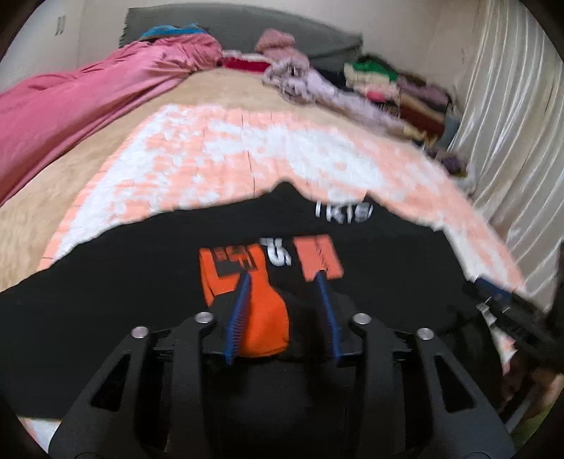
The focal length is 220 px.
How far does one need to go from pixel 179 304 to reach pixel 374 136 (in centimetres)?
75.3

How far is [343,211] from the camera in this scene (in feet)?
0.833

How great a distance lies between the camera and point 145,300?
12.8 centimetres

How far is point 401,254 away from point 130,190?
13.36 inches

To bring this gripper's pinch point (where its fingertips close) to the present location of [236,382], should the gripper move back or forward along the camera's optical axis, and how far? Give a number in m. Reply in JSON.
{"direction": "back", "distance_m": 0.020}

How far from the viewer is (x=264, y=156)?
340 millimetres

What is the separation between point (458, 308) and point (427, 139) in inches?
72.88

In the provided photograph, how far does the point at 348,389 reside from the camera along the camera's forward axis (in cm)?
12.1

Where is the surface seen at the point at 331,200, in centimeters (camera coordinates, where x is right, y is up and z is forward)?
(6.9, 3.5, 29.5)

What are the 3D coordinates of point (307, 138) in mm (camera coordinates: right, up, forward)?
(57, 189, 443)

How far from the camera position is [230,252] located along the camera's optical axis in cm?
17.4

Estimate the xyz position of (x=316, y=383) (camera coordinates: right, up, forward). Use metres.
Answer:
(0.024, -0.110, 0.121)

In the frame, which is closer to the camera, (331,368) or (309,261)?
(331,368)

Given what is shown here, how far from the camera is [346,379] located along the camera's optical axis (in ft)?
0.416

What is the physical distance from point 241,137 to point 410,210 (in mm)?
337

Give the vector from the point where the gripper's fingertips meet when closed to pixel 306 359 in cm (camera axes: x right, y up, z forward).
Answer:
(1.8, -6.0, 0.2)

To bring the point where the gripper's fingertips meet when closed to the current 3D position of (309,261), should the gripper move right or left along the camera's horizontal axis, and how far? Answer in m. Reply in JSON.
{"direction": "right", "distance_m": 0.025}

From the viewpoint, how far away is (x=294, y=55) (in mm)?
1236

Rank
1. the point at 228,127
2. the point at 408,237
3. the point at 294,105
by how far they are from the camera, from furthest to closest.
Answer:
the point at 294,105 → the point at 228,127 → the point at 408,237

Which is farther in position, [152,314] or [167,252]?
[167,252]

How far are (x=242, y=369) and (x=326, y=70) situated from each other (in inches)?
77.31

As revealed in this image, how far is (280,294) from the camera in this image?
160mm

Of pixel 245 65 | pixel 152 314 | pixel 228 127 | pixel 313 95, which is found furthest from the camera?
pixel 245 65

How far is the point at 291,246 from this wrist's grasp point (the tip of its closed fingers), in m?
0.068

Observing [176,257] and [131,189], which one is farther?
[131,189]

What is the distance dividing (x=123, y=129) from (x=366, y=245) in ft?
1.623

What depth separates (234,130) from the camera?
39.1 cm
